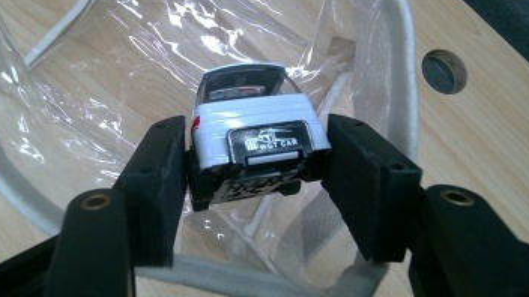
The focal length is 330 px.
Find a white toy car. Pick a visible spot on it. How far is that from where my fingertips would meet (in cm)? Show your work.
Where the fingertips would meet: at (255, 135), depth ~ 11.2 cm
White toy car: at (253, 117), depth ~ 9.3 cm
Ahead = object depth - fingertip depth = 9.3 - 11.2 = -1.9 cm
Right of the fingertips ~ -0.2 cm
Down from the fingertips ~ -0.6 cm
Distance = sqrt(ahead**2 + right**2 + down**2) = sqrt((-1.9)**2 + (-0.2)**2 + (-0.6)**2) = 2.0 cm
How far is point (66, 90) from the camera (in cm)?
28.1
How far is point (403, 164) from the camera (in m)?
0.07
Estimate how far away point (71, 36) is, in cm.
29.4
